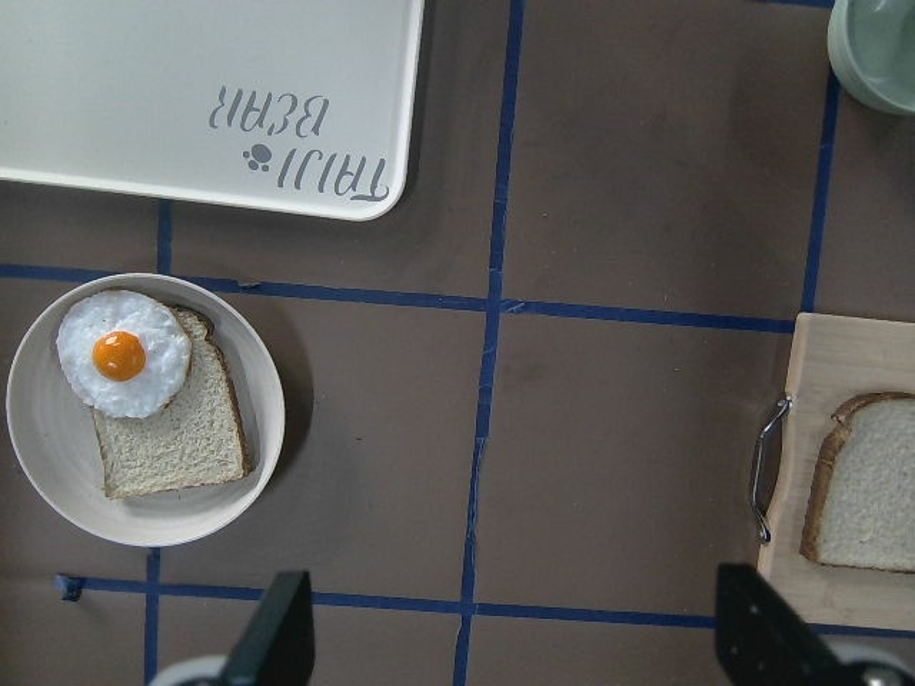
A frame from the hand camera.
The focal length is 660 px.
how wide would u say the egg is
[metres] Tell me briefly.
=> Looks like 0.090m.
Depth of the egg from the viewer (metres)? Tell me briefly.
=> About 0.456m.
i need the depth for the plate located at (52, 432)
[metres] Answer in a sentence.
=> That's 0.487m.
